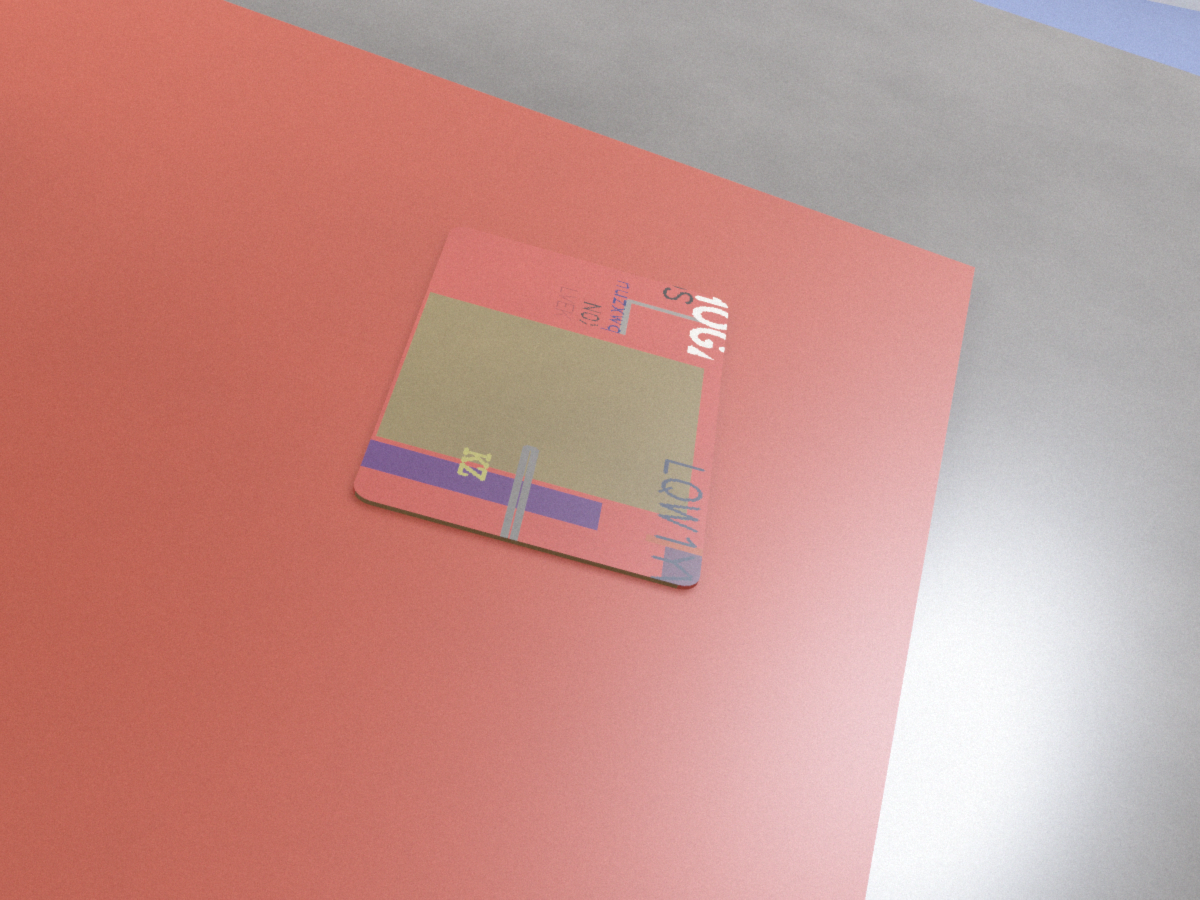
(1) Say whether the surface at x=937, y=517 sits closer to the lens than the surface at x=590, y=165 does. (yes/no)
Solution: Yes.
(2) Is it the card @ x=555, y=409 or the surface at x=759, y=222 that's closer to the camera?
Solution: The card @ x=555, y=409.
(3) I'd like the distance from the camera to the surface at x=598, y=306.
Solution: About 12.9 in.
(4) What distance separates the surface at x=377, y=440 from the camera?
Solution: About 11.0 in.
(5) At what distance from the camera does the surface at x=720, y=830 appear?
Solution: About 9.3 in.
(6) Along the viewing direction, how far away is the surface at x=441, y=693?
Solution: About 9.5 in.
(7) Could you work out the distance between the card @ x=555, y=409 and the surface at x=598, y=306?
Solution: About 1.4 in.
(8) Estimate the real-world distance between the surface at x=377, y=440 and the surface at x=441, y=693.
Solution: About 2.1 in.
